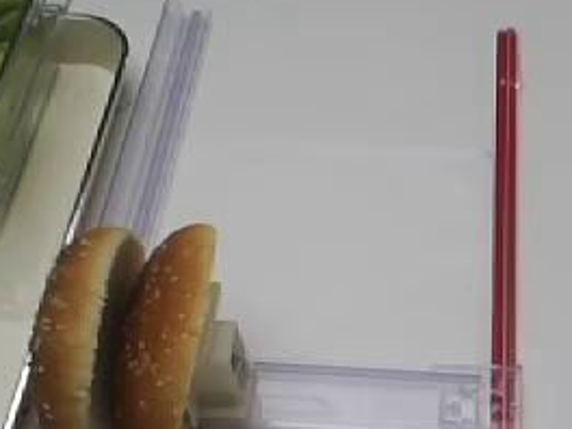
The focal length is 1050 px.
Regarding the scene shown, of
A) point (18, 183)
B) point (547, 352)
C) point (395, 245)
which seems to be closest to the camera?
point (547, 352)

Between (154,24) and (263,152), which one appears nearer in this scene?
(263,152)

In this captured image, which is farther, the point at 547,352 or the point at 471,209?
the point at 471,209

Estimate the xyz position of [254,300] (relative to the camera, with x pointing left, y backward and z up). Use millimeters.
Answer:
(13, -455, -37)

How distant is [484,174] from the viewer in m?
0.490

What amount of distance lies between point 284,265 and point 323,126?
86 mm

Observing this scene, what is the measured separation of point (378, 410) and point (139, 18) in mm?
273

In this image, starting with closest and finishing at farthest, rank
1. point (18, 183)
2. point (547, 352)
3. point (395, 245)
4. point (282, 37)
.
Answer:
1. point (547, 352)
2. point (395, 245)
3. point (18, 183)
4. point (282, 37)

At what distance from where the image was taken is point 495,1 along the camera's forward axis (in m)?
0.570

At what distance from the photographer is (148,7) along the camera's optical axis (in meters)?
0.588

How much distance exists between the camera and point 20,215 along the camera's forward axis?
1.630ft

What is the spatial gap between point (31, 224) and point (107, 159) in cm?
4.7

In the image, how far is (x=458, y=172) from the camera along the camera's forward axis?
493mm

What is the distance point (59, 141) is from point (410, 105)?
0.171 metres

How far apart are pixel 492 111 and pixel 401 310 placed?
0.127 m

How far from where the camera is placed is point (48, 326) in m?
0.347

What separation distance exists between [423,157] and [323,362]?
0.405 ft

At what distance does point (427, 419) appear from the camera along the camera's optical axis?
0.409 metres

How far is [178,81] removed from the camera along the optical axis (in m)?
0.547

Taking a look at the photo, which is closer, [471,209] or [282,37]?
[471,209]

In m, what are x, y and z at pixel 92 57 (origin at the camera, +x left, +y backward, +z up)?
(0.098, -0.558, 0.080)

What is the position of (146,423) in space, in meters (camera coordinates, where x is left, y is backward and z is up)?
(0.046, -0.352, -0.069)

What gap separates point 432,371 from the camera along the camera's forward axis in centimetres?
42.3
